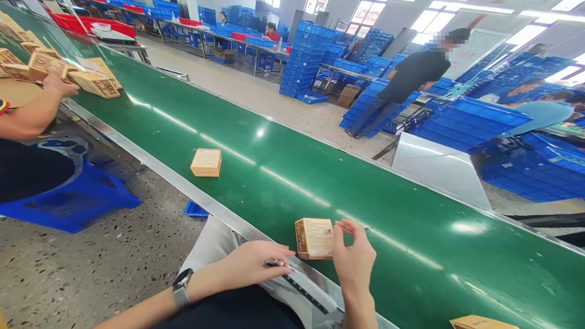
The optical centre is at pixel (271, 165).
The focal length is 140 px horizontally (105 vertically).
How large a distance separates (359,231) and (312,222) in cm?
9.8

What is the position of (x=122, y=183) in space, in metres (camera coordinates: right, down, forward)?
(-1.185, 0.186, 1.143)

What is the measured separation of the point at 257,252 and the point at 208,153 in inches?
15.01

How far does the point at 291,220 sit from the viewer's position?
16.09 inches

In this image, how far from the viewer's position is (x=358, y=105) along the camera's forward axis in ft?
6.72

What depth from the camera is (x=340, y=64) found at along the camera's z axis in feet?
8.24

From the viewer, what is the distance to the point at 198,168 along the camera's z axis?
0.44 meters

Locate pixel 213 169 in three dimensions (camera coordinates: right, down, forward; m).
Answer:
(-0.174, 0.017, 0.446)

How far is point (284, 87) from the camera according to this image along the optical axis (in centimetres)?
278.0

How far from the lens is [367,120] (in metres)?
1.96

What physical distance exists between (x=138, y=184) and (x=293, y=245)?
1.43 meters

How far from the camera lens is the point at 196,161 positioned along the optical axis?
442mm

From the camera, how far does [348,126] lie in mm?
2218

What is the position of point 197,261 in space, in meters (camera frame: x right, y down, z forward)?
(-0.215, 0.377, 0.426)

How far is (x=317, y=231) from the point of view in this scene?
1.104ft
